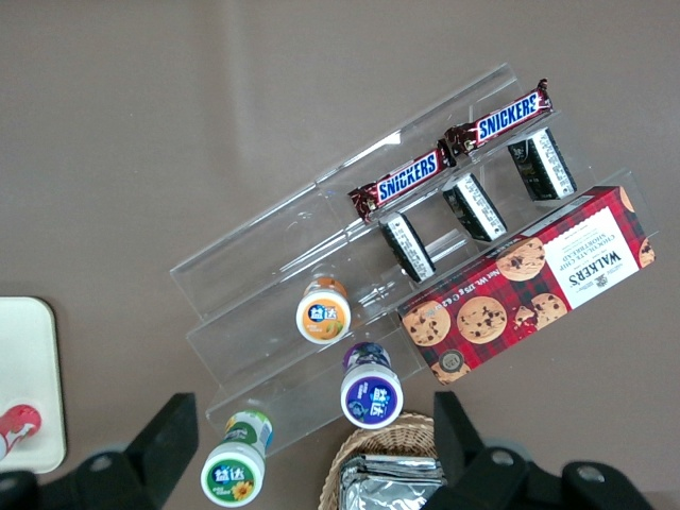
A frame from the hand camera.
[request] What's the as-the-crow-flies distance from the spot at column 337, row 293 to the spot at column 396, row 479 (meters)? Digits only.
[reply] 0.292
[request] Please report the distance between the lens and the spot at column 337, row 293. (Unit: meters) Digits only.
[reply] 0.402
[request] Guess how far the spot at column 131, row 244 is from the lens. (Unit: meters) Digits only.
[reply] 0.565
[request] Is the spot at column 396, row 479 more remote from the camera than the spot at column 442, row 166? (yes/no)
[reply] Yes.
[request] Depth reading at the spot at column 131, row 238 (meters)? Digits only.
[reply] 0.564
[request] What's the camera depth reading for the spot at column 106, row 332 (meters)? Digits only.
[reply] 0.581
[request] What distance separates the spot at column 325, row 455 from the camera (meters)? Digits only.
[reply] 0.607
